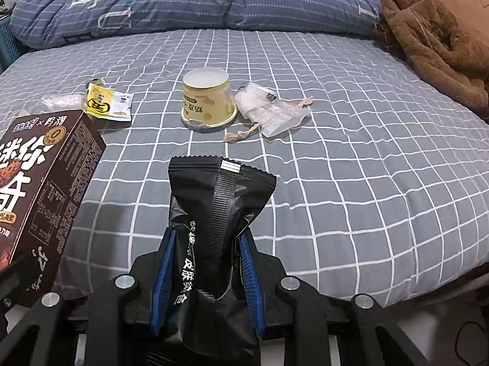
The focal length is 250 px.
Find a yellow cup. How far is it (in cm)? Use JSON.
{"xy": [209, 101], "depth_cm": 32.6}
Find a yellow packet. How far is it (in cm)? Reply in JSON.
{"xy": [107, 103], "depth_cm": 38.5}
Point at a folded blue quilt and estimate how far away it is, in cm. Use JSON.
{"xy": [184, 1], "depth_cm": 68.6}
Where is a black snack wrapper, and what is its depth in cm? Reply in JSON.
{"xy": [216, 235], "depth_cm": 10.8}
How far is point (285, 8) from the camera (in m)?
0.679
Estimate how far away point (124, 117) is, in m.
0.377
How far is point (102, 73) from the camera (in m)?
0.551
